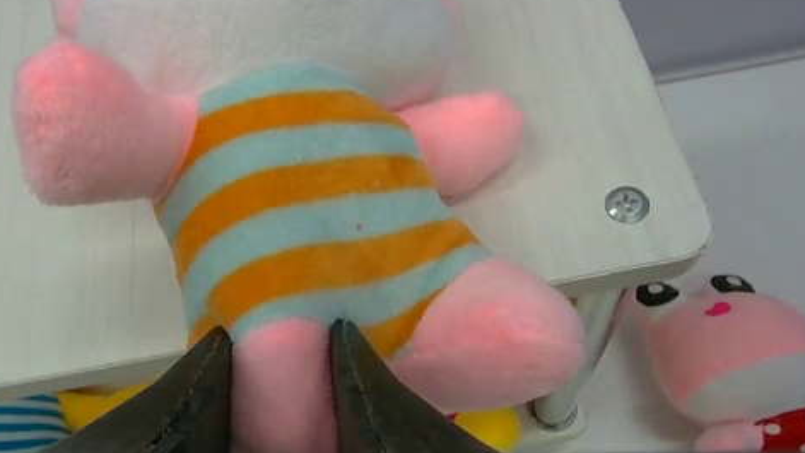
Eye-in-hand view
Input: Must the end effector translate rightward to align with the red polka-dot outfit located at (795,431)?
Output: Yes.
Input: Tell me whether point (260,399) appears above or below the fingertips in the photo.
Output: In the photo, point (260,399) is below the fingertips.
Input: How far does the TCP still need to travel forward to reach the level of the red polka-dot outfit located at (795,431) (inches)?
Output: About 3.5 inches, forward only.
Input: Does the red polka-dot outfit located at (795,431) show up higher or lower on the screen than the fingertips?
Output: In the photo, the red polka-dot outfit located at (795,431) appears lower than the fingertips.
